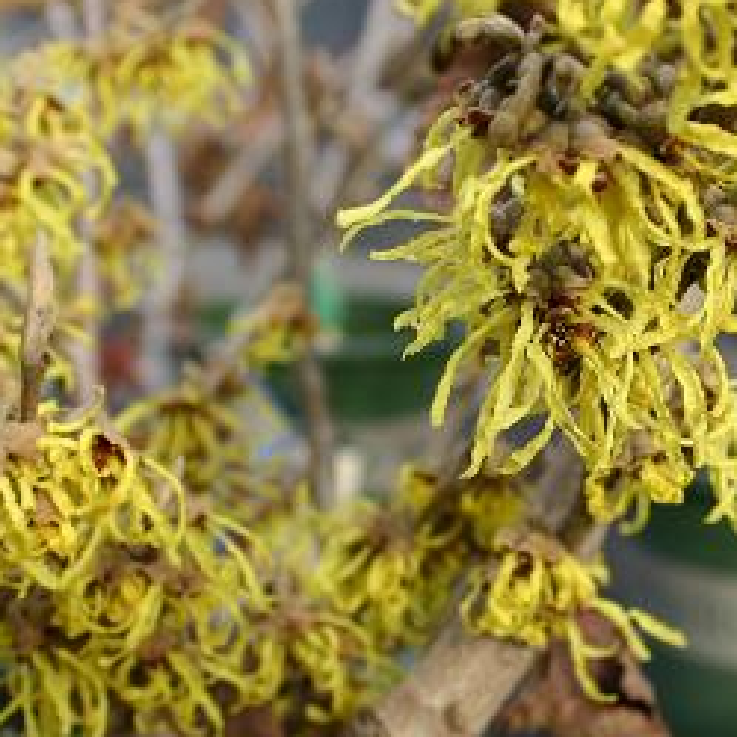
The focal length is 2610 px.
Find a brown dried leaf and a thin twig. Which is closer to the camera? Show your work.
Brown dried leaf: pixel (608, 720), depth: about 55.1 cm
Thin twig: pixel (167, 261), depth: about 96.9 cm
Compare the depths: 55.1 < 96.9
Answer: brown dried leaf
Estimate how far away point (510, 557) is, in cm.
51.0
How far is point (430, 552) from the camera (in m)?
0.55
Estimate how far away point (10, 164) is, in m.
0.55
